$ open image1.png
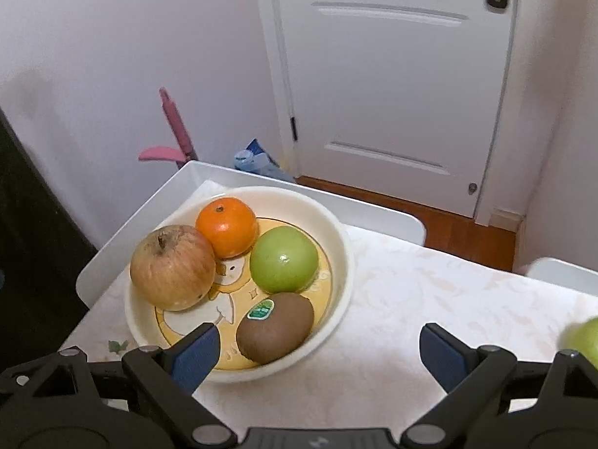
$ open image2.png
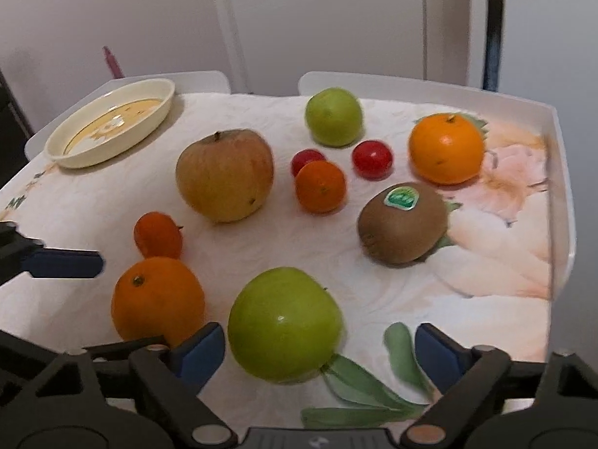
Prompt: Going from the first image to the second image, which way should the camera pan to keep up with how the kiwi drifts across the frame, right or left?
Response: right

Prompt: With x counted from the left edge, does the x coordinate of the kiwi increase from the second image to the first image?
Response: no

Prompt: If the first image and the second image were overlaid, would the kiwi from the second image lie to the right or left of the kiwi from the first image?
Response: right

